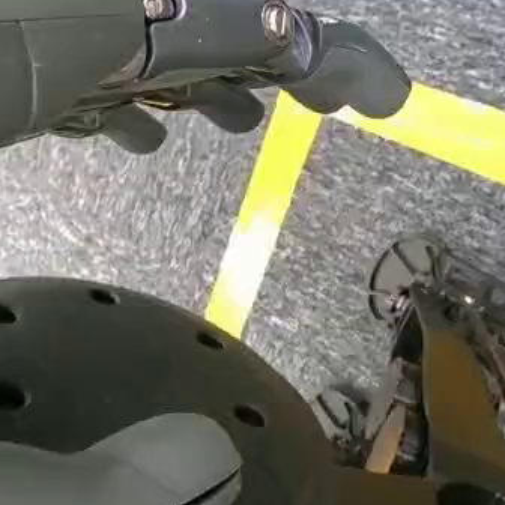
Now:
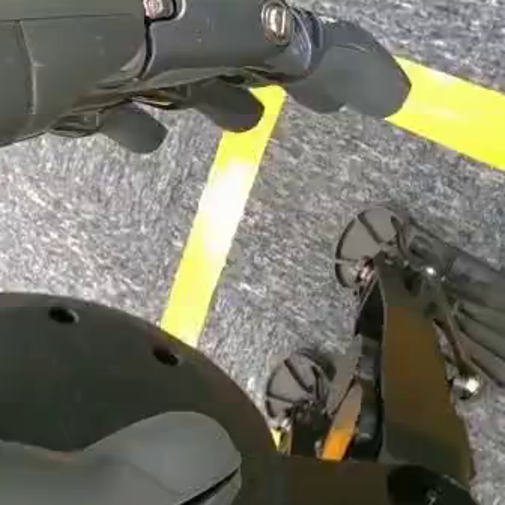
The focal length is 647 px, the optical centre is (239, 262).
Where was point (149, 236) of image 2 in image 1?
[179, 271]
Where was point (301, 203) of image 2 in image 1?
[334, 236]
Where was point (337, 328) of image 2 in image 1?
[371, 363]
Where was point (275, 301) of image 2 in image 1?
[307, 335]
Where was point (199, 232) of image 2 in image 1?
[229, 266]
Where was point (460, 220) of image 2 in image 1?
[498, 249]
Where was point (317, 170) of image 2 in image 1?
[350, 202]
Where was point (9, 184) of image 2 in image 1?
[42, 221]
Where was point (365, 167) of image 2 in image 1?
[399, 198]
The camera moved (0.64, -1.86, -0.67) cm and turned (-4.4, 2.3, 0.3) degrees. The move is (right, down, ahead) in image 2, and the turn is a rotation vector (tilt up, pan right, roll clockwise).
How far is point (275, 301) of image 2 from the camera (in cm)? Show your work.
Match in image 1: (307, 335)
Lens distortion: small
Corrected for the turn = (307, 335) rotated by (4.4, -2.3, -0.3) degrees = (281, 285)
Parallax in y = 285 - 301 = -16 px
Pixels from centre = 285 - 262 = 23 px
Depth = (focal length * move down - pixels from centre * move ahead) / parallax = (647 * (-1.86) - 23 * (-0.67)) / (-16) = (-1203.42 - (-15.41)) / (-16) = -1188.01 / (-16) = 74.3 cm
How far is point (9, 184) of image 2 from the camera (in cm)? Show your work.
Match in image 1: (42, 221)
Lens distortion: small
Corrected for the turn = (42, 221) rotated by (4.4, -2.3, -0.3) degrees = (11, 171)
Parallax in y = 171 - 184 = -13 px
Pixels from centre = 171 - 262 = -91 px
Depth = (focal length * move down - pixels from centre * move ahead) / parallax = (647 * (-1.86) - (-91) * (-0.67)) / (-13) = (-1203.42 - 60.97) / (-13) = -1264.39 / (-13) = 97.3 cm
